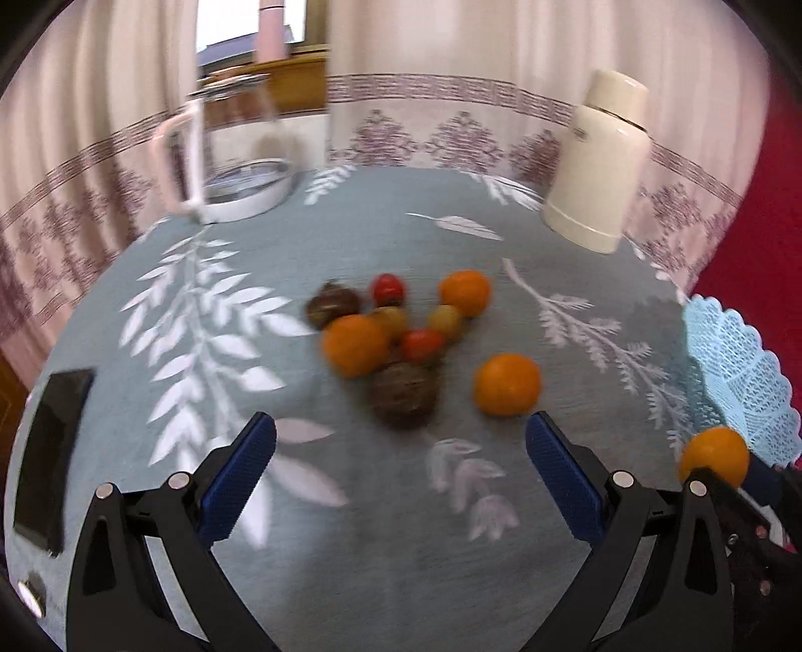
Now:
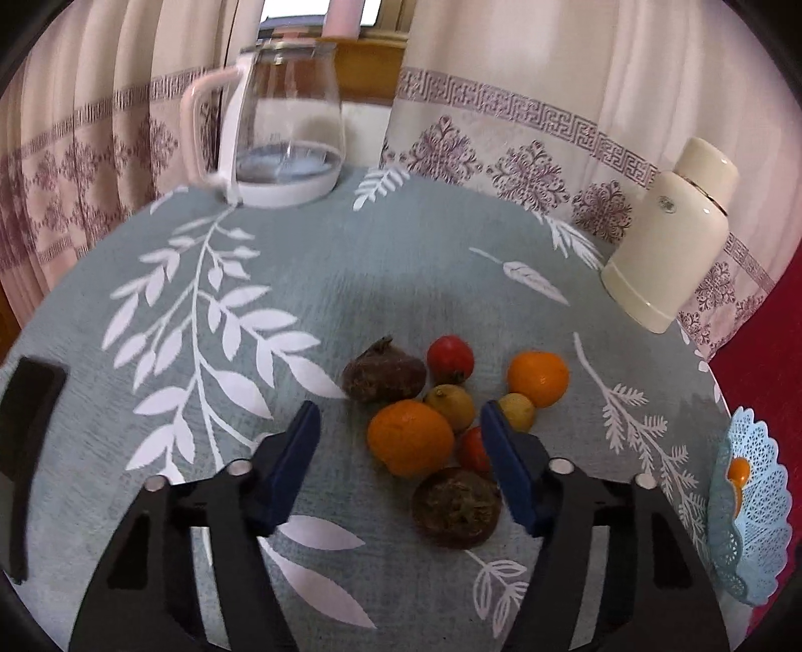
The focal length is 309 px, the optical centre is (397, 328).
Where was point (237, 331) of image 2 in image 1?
[226, 308]
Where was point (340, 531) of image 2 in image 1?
[314, 425]
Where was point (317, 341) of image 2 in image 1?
[288, 300]
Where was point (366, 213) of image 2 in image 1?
[319, 205]
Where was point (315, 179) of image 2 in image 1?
[271, 187]
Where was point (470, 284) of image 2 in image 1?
[408, 239]
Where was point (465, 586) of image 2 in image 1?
[420, 462]
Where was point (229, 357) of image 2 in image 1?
[221, 326]
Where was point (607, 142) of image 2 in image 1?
[531, 97]
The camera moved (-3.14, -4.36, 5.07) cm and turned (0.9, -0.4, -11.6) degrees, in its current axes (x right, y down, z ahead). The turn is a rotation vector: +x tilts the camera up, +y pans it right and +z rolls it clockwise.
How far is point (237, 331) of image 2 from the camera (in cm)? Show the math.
In image 1: (226, 308)
Lens distortion: too large to triangulate
Depth ≈ 17.9 cm
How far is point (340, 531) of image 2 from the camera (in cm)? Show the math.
In image 1: (314, 425)
Lens distortion: too large to triangulate
Depth ≈ 11.6 cm
